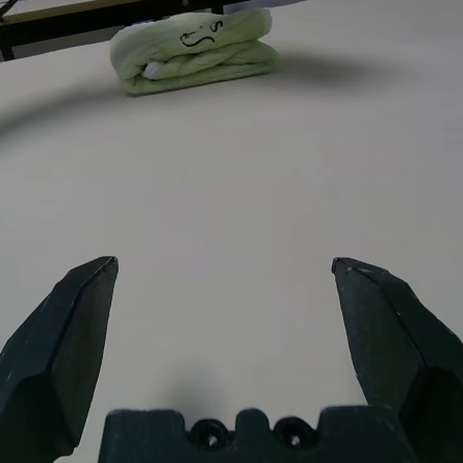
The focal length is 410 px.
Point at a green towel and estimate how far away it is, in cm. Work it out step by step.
Position in the image: (189, 49)
Opposite edges: (112, 63), (259, 37)
Size in pixels = √((259 − 112)² + (63 − 37)²) = 149 px
Actual size ≈ 15.7 cm
Depth = focal length × actual size / size in pixels = 410 × 15.7 / 149 = 43.2 cm
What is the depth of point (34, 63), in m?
0.567
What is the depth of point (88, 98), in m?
0.435
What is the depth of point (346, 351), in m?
0.166
